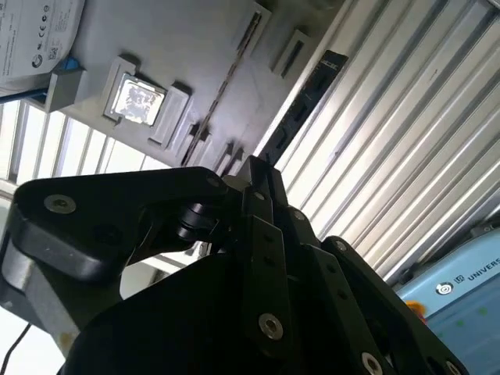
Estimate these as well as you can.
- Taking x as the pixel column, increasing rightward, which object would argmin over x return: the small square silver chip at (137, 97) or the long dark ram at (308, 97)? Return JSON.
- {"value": "the small square silver chip"}
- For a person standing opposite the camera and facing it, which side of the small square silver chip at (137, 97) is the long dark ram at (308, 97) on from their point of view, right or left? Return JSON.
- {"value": "left"}
